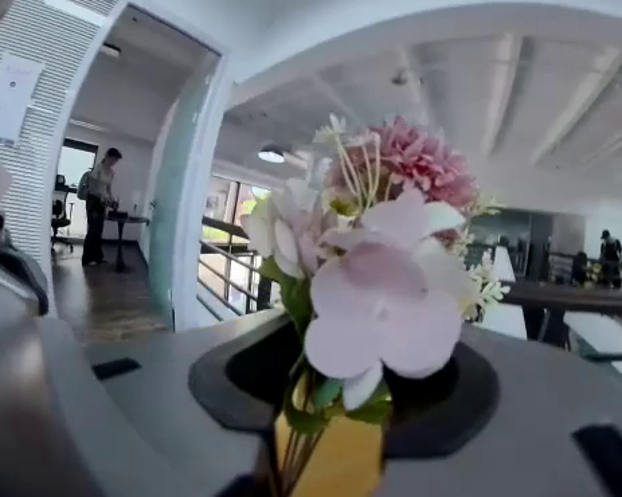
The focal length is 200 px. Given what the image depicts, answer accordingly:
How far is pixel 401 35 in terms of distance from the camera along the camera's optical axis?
58.0cm

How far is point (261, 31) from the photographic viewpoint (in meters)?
1.177

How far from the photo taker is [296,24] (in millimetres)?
902

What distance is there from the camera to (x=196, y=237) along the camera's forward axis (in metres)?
1.452

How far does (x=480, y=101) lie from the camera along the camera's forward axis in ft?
5.922

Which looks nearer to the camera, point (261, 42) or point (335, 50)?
point (335, 50)

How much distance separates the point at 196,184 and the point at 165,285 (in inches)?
34.10

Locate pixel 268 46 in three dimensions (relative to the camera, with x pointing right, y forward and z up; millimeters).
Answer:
(-396, 1080, 1486)

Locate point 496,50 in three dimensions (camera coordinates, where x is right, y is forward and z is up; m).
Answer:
(1.912, 0.938, 2.032)

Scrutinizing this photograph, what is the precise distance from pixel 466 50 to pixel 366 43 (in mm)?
1805

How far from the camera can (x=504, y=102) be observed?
1.597 metres

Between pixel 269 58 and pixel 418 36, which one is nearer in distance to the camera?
pixel 418 36

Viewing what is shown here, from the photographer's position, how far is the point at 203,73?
49.02 inches

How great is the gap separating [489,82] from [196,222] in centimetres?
361.2

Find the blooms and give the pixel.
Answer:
(383, 259)

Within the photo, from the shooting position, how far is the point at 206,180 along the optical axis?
1382 millimetres

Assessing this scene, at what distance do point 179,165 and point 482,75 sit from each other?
11.289 ft

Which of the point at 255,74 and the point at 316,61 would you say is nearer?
the point at 316,61
